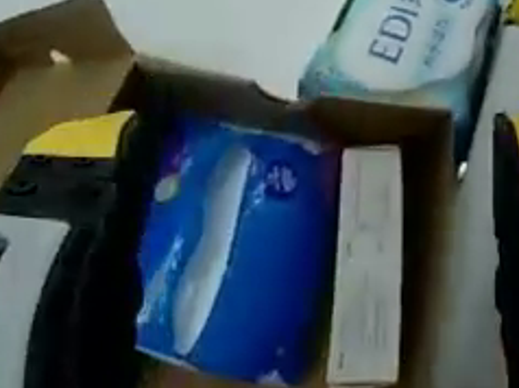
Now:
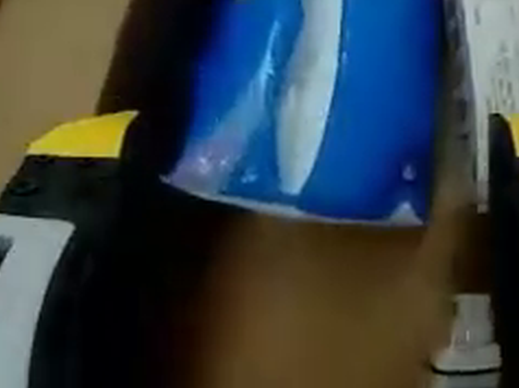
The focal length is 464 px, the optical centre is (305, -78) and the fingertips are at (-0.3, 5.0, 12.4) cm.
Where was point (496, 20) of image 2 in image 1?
[364, 256]
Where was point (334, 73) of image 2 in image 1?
[221, 276]
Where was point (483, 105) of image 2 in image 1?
[341, 320]
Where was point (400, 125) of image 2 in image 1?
[277, 315]
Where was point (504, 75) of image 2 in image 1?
[363, 300]
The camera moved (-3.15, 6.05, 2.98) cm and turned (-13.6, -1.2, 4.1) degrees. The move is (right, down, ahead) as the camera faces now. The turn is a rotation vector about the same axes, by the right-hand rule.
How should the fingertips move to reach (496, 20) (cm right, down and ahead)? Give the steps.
Same point in image 1: (364, 256)
Lens distortion: large, but it mostly cancels out here
With the camera's turn undone = (364, 256) rotated by (13.6, 1.2, -4.1) degrees = (383, 107)
Parallax in x = 383 - 496 = -113 px
Pixels from centre = 383 - 305 = 78 px
Depth = (focal length * move right - pixels from centre * move ahead) / parallax = (464 * (-3.15) - 78 * 2.98) / (-113) = (-1461.6 - 232.44) / (-113) = -1694.04 / (-113) = 15.0 cm
Right of the camera ~ 6.7 cm
Down from the camera ~ 3.5 cm
From the fingertips = (right, down, depth) - fingertips = (6.7, 3.5, 15.0) - (-0.3, 5.0, 12.4) = (7.0, -1.5, 2.6) cm
Between the fingers? no
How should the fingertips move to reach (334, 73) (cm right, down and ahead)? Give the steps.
Same point in image 1: (221, 276)
Lens distortion: too large to triangulate
Depth ~ 15.0 cm
Right of the camera ~ 1.0 cm
Down from the camera ~ 5.1 cm
From the fingertips = (right, down, depth) - fingertips = (1.0, 5.1, 15.0) - (-0.3, 5.0, 12.4) = (1.3, 0.1, 2.6) cm
Between the fingers? no
